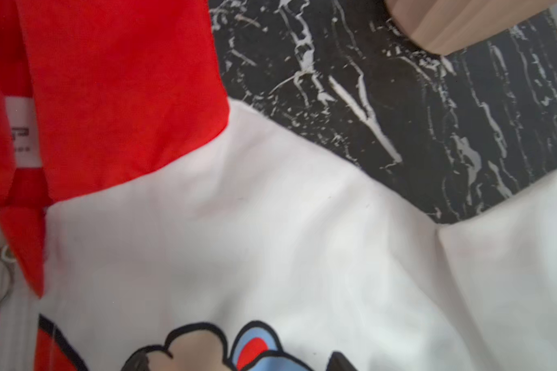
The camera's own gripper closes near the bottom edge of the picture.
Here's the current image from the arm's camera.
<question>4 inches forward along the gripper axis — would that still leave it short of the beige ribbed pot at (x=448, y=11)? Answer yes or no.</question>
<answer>Yes</answer>
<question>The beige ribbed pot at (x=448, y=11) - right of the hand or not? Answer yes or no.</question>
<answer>Yes</answer>
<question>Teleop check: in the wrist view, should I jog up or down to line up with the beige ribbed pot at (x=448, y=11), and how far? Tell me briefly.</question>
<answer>Move 4.7 inches up.</answer>
